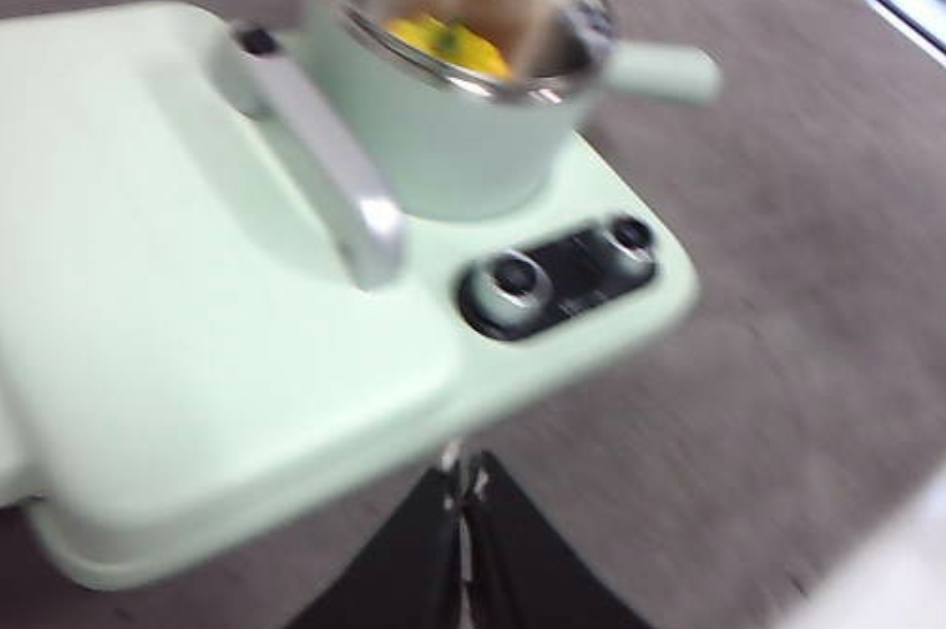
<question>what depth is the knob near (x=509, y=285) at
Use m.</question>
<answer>Depth: 0.413 metres.</answer>
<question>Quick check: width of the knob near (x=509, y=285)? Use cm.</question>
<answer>3.6 centimetres wide.</answer>
